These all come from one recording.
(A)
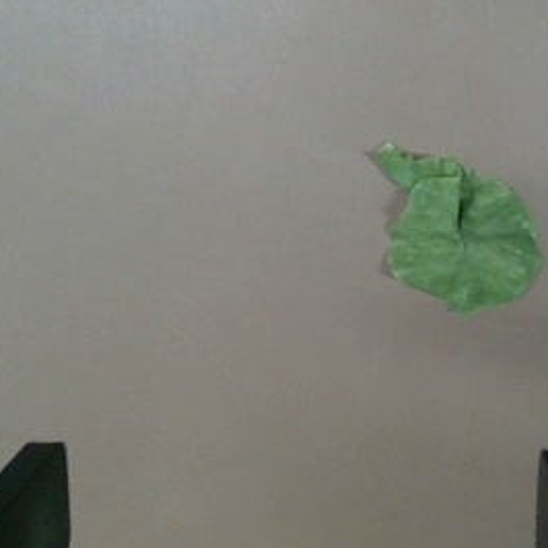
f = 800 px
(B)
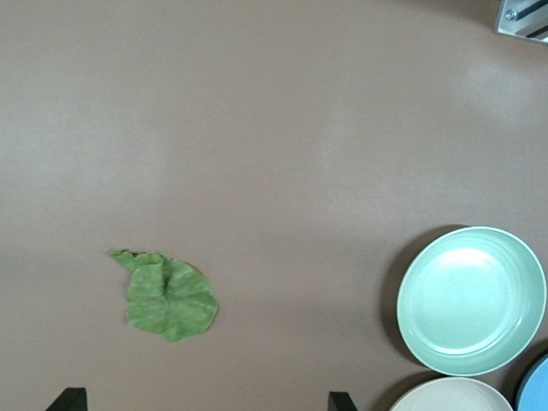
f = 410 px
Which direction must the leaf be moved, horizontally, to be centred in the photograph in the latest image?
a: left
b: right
b
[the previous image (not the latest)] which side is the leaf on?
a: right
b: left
a
